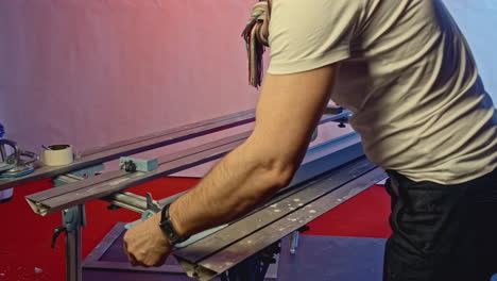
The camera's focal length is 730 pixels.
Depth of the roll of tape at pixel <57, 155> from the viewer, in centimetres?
Approximately 221.3 cm

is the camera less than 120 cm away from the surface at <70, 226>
No

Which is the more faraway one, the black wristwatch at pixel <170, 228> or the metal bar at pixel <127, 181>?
The metal bar

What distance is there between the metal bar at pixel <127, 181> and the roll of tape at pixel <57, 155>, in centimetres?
Approximately 29.0 cm

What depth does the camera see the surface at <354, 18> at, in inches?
Approximately 53.7 in

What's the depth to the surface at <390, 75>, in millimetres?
Approximately 1498 mm

